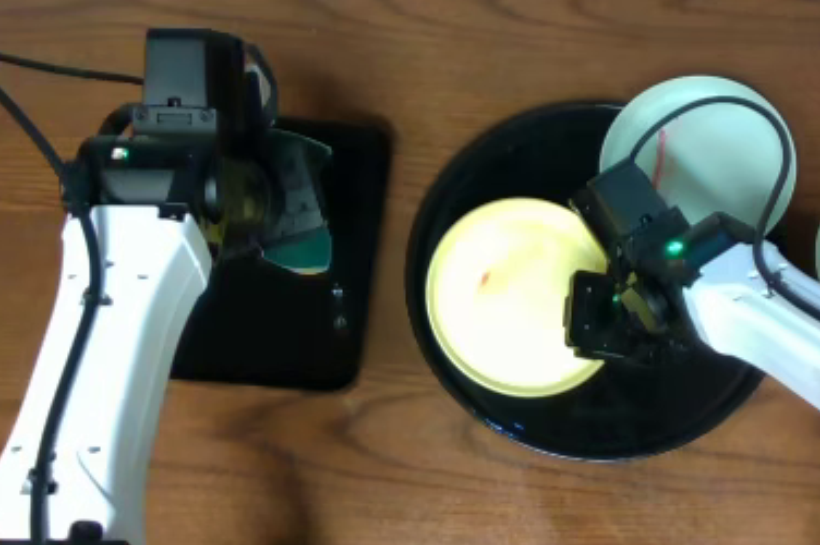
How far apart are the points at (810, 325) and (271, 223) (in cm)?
37.2
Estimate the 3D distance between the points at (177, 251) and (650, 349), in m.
0.424
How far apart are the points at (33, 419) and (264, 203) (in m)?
0.259
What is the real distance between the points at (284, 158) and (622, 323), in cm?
28.2
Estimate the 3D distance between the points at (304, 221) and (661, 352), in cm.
30.9
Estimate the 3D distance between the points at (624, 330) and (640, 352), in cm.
4.5
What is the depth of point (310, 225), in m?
0.708
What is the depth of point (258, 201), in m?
0.660
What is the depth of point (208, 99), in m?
0.598
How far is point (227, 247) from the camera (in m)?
0.714
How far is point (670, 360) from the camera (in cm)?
81.6
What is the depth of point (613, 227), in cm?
72.0
